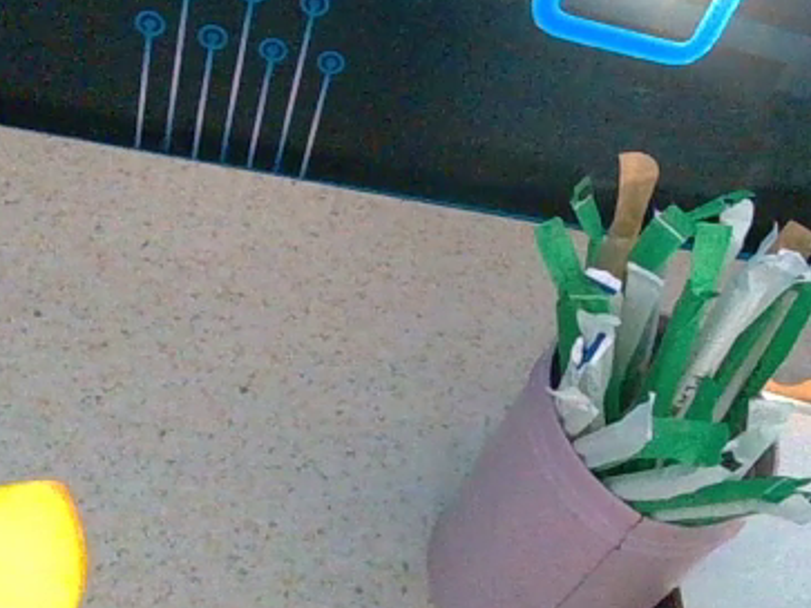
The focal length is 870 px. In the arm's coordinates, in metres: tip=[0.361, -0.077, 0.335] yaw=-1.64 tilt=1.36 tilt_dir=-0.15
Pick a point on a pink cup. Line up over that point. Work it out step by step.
Pink cup: at (546, 564)
Spot straight below the gripper: below the image
Error right in the image ~ 0.100 m
Error up in the image ~ 0.126 m
Image right, in the arm's axes = (cos(yaw), sin(yaw)) = (cos(-1.64), sin(-1.64)) = (-0.069, -0.998)
Image up, in the arm's axes = (-sin(yaw), cos(yaw)) = (0.998, -0.069)
Move = error right * image right + error up * image up = 0.100 * (-0.069, -0.998) + 0.126 * (0.998, -0.069) = (0.119, -0.108) m
Goal = tip + move = (0.361, -0.077) + (0.119, -0.108) = (0.480, -0.185) m
Distance to move = sqrt(0.119**2 + (-0.108)**2) = 0.161 m
Lined up already (within 0.02 m)? 0.161 >= 0.02, so no
